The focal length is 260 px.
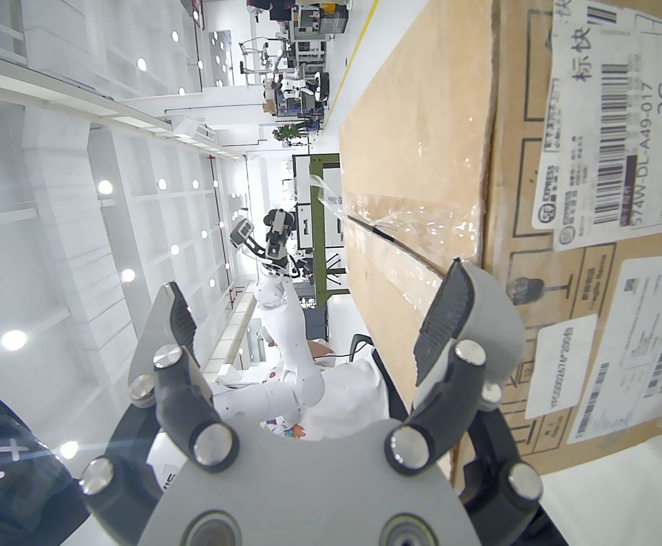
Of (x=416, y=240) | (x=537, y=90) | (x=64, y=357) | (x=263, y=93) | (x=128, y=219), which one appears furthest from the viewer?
(x=263, y=93)

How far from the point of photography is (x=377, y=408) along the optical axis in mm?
849

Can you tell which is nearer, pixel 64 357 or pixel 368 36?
pixel 368 36

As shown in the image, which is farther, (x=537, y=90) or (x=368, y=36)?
(x=368, y=36)

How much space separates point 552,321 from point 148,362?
15.1 cm

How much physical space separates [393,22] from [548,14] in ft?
8.989

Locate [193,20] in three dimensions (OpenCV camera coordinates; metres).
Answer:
(-3.183, -5.831, 5.342)

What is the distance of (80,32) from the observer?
2996mm

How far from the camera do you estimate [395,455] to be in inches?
2.19

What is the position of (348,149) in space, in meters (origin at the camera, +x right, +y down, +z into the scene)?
(0.018, -0.142, 0.296)

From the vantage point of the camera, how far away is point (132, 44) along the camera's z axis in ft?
12.812

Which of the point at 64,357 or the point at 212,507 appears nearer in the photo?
the point at 212,507

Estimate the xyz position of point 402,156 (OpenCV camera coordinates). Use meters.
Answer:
(0.040, -0.067, 0.148)

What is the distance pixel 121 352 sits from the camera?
412.2 cm

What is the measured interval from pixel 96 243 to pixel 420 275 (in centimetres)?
532.0

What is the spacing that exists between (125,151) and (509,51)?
5.789 metres

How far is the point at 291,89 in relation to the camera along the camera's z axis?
4780mm

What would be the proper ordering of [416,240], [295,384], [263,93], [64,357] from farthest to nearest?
[263,93] > [64,357] > [295,384] > [416,240]

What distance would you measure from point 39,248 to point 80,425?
2516 millimetres

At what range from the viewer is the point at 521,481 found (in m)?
0.061

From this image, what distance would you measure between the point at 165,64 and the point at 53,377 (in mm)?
5925

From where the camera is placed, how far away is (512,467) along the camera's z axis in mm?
64

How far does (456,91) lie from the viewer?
3.70 inches
